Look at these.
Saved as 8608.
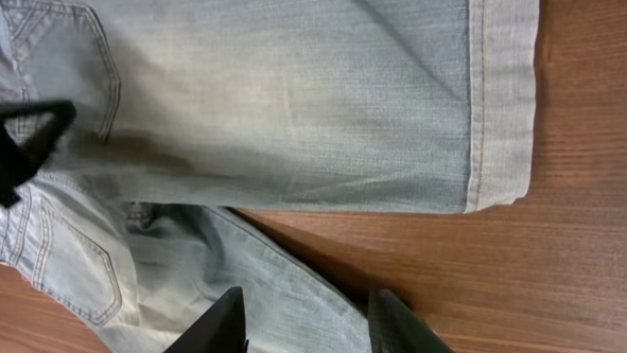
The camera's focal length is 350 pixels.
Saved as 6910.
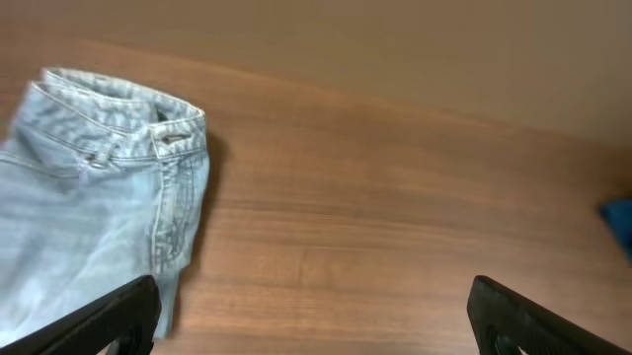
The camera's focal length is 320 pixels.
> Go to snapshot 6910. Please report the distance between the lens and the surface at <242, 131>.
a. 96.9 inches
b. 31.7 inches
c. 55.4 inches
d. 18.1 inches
d
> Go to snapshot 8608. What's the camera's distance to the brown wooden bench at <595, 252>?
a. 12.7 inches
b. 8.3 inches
b
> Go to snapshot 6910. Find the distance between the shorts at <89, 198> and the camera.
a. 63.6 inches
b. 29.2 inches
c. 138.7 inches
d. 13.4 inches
d
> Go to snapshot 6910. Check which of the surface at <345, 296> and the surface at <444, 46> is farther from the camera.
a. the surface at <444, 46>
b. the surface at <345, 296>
a
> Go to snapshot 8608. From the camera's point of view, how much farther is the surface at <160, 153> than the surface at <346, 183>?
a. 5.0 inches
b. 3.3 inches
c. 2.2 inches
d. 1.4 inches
c
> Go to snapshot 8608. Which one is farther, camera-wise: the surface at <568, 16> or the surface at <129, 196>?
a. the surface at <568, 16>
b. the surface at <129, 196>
b
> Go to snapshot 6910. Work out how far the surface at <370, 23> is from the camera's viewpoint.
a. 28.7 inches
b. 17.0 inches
b
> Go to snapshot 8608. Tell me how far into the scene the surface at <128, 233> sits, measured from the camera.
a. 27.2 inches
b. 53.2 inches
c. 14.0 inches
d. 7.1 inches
c
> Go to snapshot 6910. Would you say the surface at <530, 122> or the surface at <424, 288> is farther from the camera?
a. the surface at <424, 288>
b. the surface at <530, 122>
b
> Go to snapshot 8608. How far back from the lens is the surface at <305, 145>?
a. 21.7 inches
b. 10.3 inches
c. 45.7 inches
b
